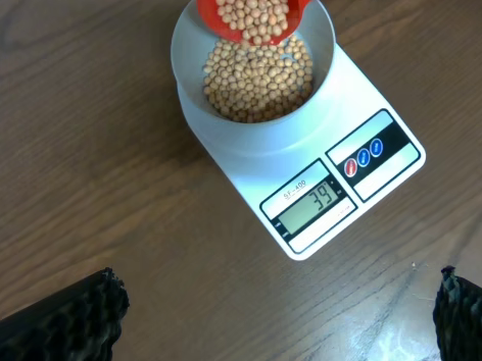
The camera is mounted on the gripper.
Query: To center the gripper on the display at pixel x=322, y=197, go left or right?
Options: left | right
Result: right
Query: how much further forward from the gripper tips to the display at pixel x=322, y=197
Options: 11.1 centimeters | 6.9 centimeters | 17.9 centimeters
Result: 17.9 centimeters
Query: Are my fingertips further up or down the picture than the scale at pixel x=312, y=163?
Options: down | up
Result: down
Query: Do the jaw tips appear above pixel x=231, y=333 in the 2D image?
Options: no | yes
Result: yes
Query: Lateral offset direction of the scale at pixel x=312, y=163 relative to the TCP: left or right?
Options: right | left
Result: right
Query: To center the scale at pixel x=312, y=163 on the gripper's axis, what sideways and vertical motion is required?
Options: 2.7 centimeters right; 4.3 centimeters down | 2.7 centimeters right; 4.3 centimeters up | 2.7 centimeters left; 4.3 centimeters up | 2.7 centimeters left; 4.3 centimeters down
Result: 2.7 centimeters right; 4.3 centimeters down
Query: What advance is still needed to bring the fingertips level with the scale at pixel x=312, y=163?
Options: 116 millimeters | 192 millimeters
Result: 192 millimeters
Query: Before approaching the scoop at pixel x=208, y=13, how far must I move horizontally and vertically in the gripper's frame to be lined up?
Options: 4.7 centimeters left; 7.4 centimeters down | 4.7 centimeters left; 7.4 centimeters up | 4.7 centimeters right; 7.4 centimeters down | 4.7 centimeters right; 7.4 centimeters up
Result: 4.7 centimeters left; 7.4 centimeters up
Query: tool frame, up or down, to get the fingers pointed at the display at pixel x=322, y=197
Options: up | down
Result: down
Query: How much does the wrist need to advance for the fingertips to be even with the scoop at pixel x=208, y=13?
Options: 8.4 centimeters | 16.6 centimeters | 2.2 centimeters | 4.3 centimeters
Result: 16.6 centimeters
